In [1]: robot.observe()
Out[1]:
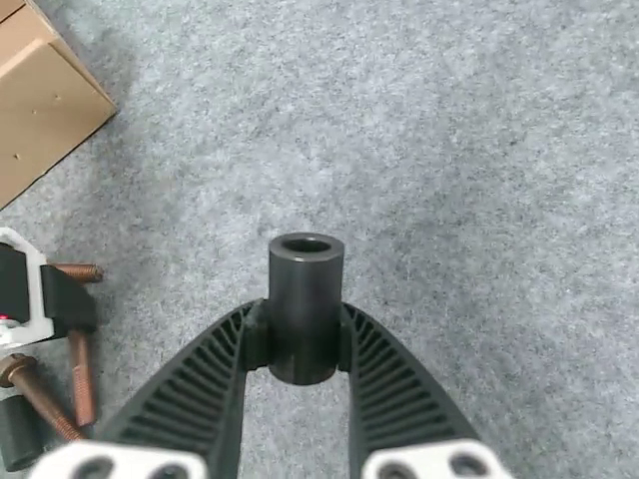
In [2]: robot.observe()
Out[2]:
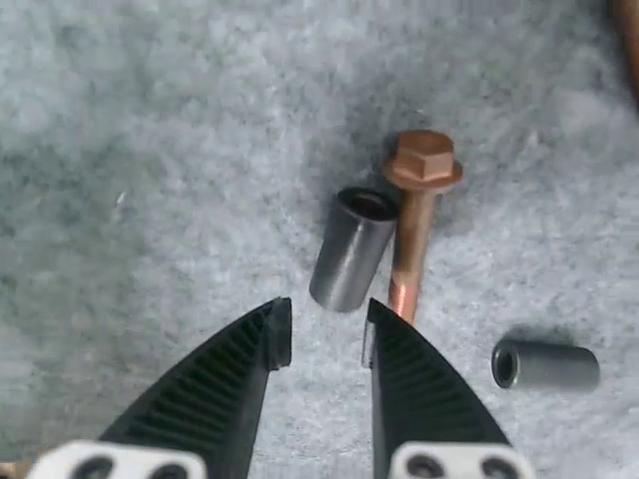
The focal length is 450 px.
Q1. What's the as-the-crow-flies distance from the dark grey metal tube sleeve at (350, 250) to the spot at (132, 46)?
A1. 0.074 m

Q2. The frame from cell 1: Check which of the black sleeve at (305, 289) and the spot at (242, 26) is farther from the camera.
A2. the spot at (242, 26)

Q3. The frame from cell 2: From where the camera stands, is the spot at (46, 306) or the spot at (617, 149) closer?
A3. the spot at (617, 149)

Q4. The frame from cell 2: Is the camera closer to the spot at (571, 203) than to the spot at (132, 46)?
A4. no

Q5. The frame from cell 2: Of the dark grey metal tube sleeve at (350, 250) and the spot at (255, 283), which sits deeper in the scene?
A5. the spot at (255, 283)

